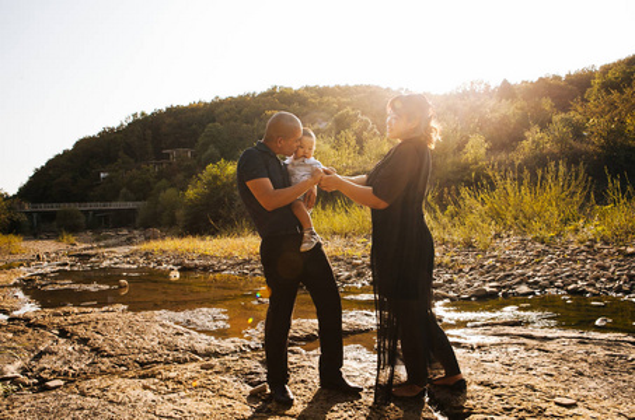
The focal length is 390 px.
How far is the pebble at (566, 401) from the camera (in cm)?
229.3
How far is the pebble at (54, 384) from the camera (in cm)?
291.7
